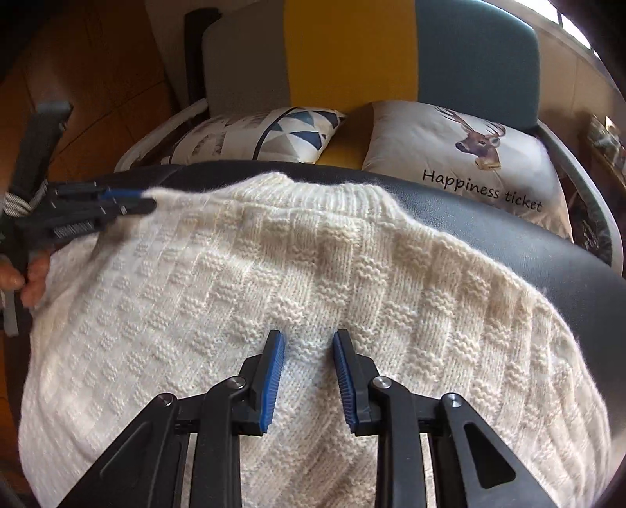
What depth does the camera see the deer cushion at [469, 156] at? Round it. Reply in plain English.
The distance between the lens and the deer cushion at [469, 156] is 0.35 m.

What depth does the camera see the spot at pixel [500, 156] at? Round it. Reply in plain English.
The distance between the lens and the spot at pixel [500, 156] is 0.32 m.

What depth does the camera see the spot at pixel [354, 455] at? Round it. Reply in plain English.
The distance between the lens and the spot at pixel [354, 455] is 0.09 m.

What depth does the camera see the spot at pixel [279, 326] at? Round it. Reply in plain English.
The distance between the lens and the spot at pixel [279, 326] is 0.13 m.

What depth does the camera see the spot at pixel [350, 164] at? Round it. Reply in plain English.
The distance between the lens and the spot at pixel [350, 164] is 0.53 m.

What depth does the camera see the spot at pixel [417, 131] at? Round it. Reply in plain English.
The distance between the lens and the spot at pixel [417, 131] is 0.39 m.

